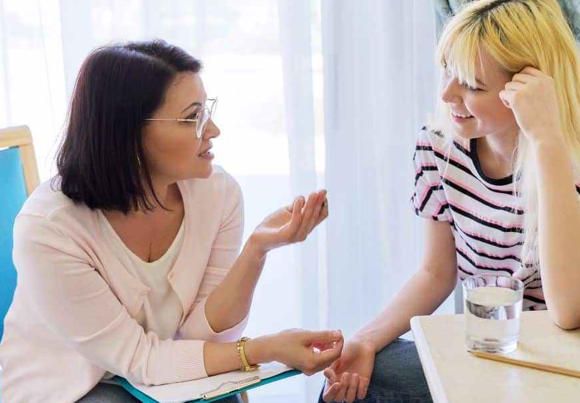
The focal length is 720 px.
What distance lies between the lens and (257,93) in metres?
2.08

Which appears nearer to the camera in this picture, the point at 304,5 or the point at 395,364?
the point at 395,364

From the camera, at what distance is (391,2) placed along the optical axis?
6.56 ft

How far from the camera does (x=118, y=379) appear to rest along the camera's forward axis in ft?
4.35

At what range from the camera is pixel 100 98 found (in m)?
1.27

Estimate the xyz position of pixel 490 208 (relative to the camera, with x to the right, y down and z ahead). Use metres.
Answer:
(0.38, 0.01, 1.36)

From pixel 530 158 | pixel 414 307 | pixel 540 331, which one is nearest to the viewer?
pixel 540 331

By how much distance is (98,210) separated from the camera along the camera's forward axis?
4.35 feet

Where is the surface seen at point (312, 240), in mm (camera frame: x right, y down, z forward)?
(66, 112, 2097)

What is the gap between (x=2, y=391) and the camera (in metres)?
1.36

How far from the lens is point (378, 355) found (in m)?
1.38

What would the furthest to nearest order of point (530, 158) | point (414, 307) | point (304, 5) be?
point (304, 5)
point (414, 307)
point (530, 158)

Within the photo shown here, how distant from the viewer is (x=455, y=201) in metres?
1.41

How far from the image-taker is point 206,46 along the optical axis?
6.69 feet

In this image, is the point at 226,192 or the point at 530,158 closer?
the point at 530,158

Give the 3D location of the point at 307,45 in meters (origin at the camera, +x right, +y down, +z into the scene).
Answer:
(0.05, -0.43, 2.00)

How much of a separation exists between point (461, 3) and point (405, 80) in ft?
1.02

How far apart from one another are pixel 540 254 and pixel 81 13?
1453 millimetres

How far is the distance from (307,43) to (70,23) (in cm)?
66

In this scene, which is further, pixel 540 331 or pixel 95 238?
pixel 95 238

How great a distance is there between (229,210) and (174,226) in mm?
121

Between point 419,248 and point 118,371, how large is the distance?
1.11m

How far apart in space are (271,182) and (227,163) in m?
0.14
